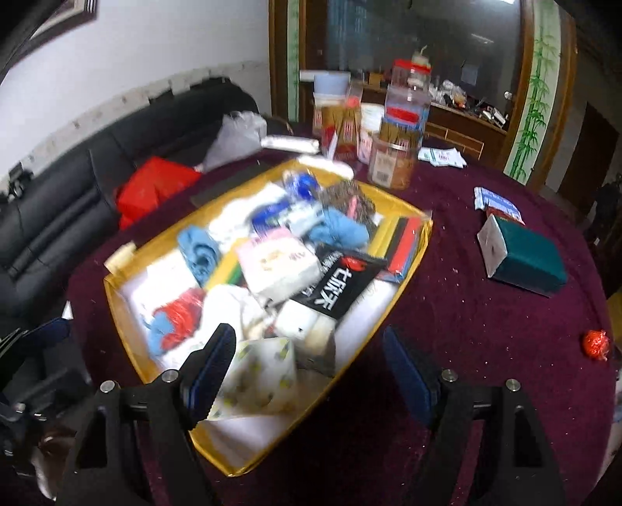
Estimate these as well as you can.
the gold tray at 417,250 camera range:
23.0cm.
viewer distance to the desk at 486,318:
21.4cm.
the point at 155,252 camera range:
23.3cm.
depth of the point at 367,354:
19.4cm.
